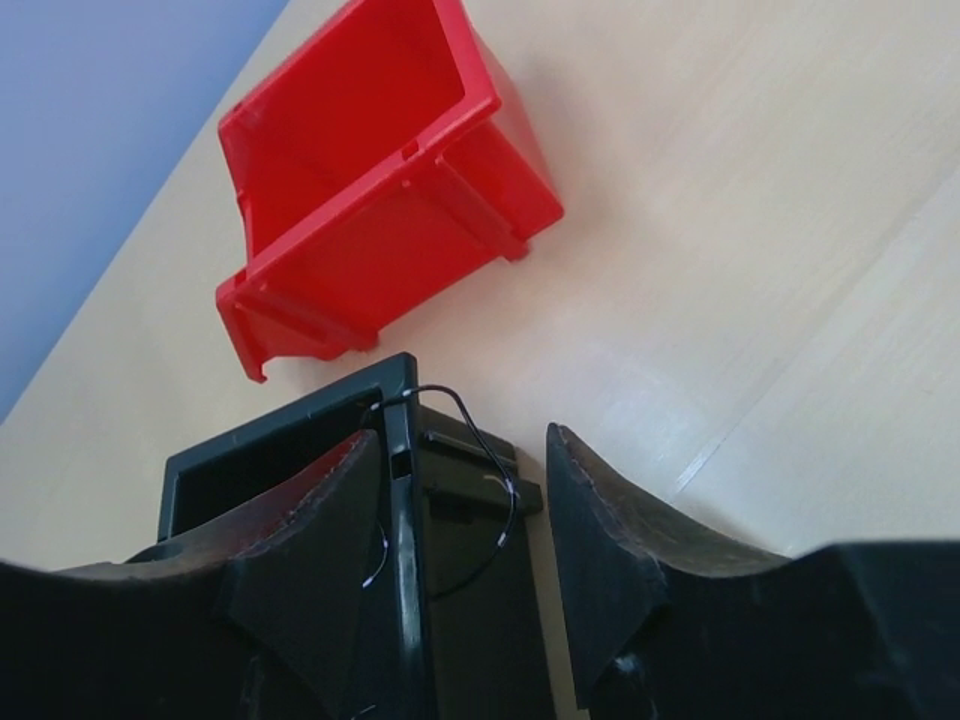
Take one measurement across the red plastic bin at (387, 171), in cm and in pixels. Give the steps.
Real span ≈ 12.9 cm
Opposite edges: (281, 65), (422, 300)
Span in the image = √((422 − 281)² + (300 − 65)²) = 274 px
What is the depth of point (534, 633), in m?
0.195
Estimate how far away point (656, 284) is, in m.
0.222
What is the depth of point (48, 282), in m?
0.554
